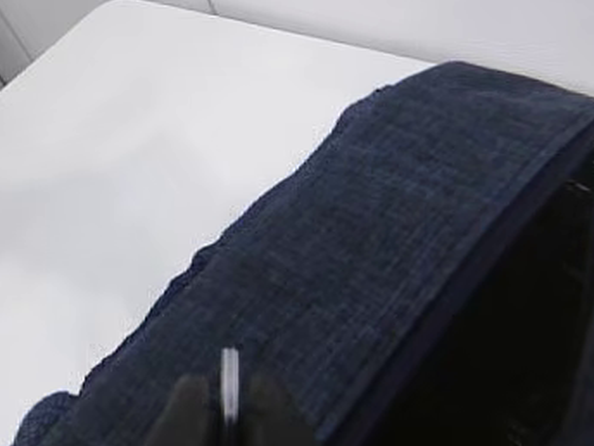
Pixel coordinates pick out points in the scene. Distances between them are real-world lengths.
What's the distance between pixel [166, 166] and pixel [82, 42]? Approximately 23.5 cm
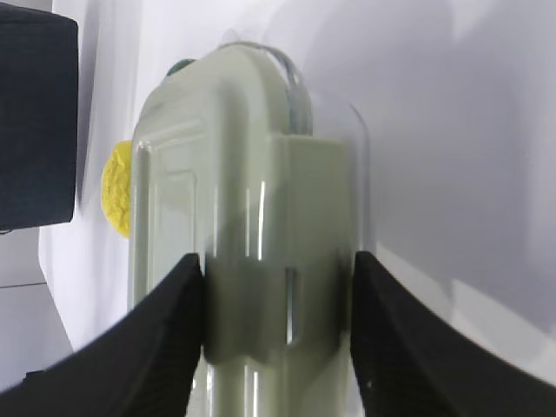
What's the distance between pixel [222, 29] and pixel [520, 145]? Approximately 18.0 cm
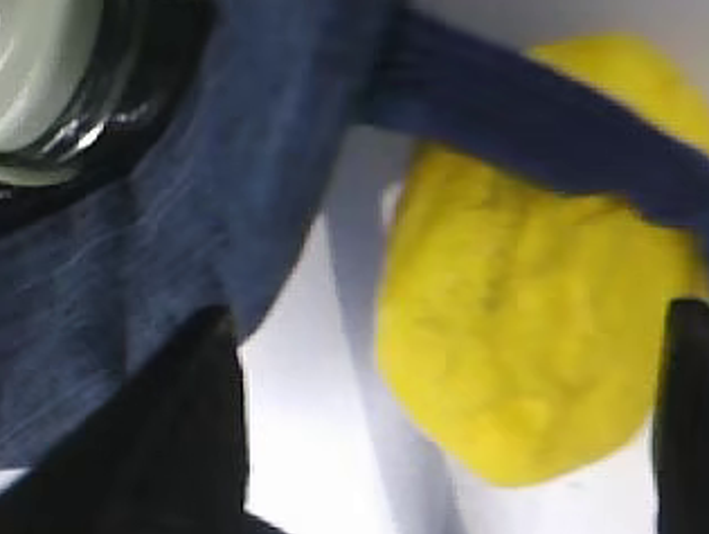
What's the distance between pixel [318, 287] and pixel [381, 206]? Approximately 3.1 cm
